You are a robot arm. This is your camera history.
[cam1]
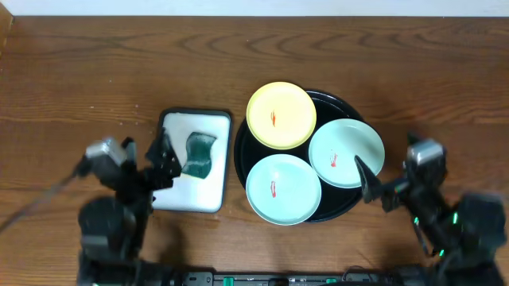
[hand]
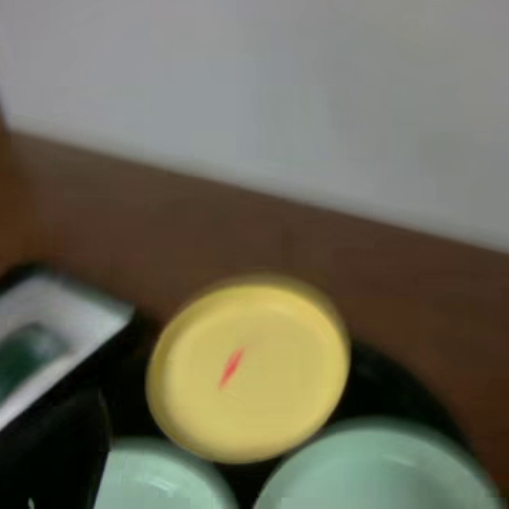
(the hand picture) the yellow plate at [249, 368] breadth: 19.5 cm.
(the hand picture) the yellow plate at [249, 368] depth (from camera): 44.7 cm.
